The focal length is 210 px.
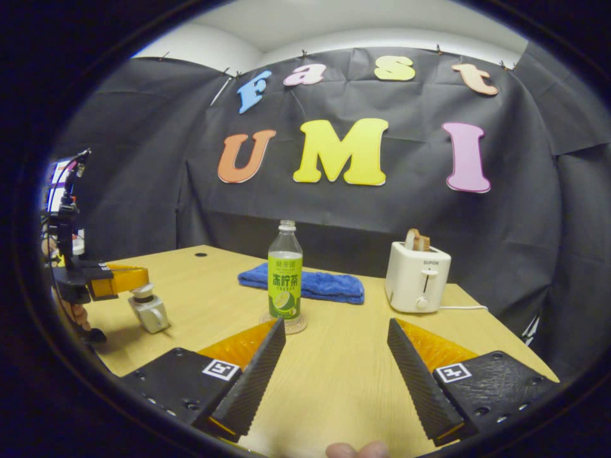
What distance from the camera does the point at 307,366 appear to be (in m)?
0.23

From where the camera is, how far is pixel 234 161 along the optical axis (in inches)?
39.60

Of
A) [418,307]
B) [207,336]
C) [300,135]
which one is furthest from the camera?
[300,135]

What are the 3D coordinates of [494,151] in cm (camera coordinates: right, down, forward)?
(65.2, -33.6, 43.3)

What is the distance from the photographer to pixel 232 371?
0.07 metres

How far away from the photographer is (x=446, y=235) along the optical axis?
1.790 ft

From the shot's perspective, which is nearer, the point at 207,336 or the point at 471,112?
the point at 207,336

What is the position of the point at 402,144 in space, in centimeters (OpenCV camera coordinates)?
(33.6, -35.4, 61.8)

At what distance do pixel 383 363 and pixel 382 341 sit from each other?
7.0 cm

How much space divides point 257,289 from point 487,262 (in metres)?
0.74

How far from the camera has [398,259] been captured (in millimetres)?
455

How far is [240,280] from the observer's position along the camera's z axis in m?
0.54

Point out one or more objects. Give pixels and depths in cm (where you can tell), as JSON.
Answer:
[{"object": "white toaster", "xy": [417, 277], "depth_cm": 37.8}, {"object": "round coaster", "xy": [295, 328], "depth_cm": 34.2}, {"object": "small pale teapot", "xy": [150, 313]}, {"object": "folded blue towel", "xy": [314, 284], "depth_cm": 52.1}, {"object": "water bottle", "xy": [284, 273]}]

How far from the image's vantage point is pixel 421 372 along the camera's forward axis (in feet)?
0.20

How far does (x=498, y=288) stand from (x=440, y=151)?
1.978ft

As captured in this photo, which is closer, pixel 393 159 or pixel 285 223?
pixel 285 223

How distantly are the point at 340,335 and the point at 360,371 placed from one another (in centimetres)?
11.0

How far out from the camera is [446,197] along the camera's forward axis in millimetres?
542
